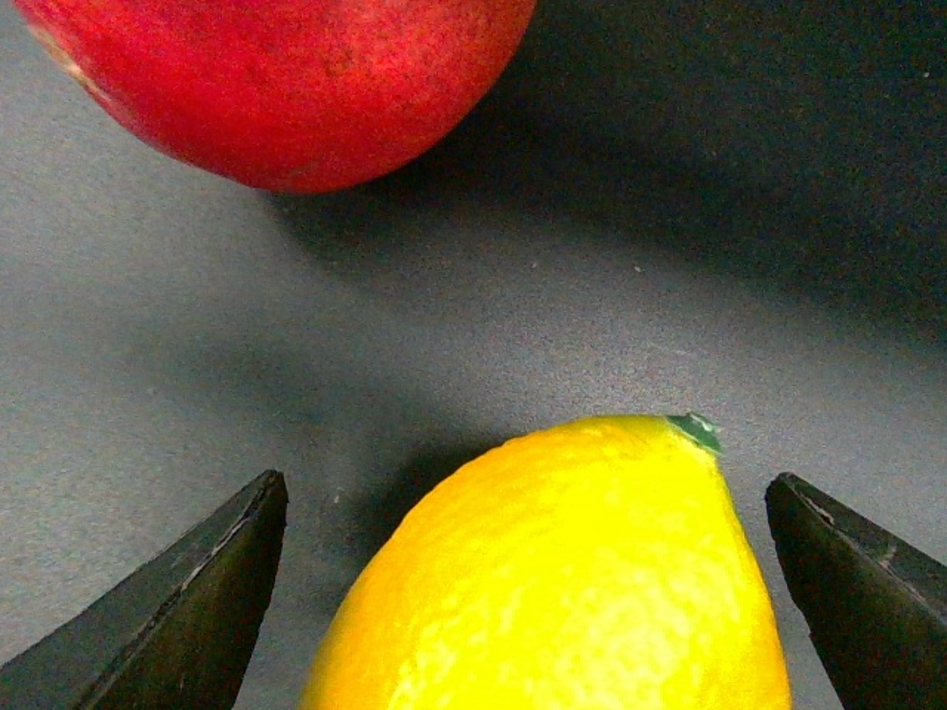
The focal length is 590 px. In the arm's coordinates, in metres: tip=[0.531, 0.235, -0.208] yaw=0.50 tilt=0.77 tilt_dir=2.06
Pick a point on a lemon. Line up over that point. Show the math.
Lemon: pixel (563, 579)
Going straight down, the gripper lands at: (520, 494)
Offset right in the picture ≈ 0.001 m
Offset up in the picture ≈ -0.010 m
Picture right, in the arm's axes = (cos(yaw), sin(yaw)) = (cos(0.50), sin(0.50)) = (0.878, 0.479)
Picture up, in the arm's axes = (-sin(yaw), cos(yaw)) = (-0.479, 0.878)
Move = offset right * picture right + offset up * picture up = 0.001 * (0.878, 0.479) + (-0.010) * (-0.479, 0.878) = (0.006, -0.008) m
New position = tip + move = (0.531, 0.235) + (0.006, -0.008) = (0.537, 0.227) m
Distance to move = sqrt(0.006^2 + (-0.008)^2) = 0.010 m
Lined up already (within 0.02 m)? 0.010 < 0.02, so yes
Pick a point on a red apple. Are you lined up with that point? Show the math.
Red apple: pixel (283, 76)
Going straight down, the gripper lands at: (520, 494)
Offset right in the picture ≈ -0.033 m
Offset up in the picture ≈ 0.048 m
Picture right, in the arm's axes = (cos(yaw), sin(yaw)) = (cos(0.50), sin(0.50)) = (0.878, 0.479)
Picture up, in the arm's axes = (-sin(yaw), cos(yaw)) = (-0.479, 0.878)
Move = offset right * picture right + offset up * picture up = -0.033 * (0.878, 0.479) + 0.048 * (-0.479, 0.878) = (-0.052, 0.026) m
New position = tip + move = (0.531, 0.235) + (-0.052, 0.026) = (0.479, 0.261) m
Distance to move = sqrt((-0.052)^2 + 0.026^2) = 0.058 m
Lined up (within 0.02 m)? 0.058 >= 0.02, so no
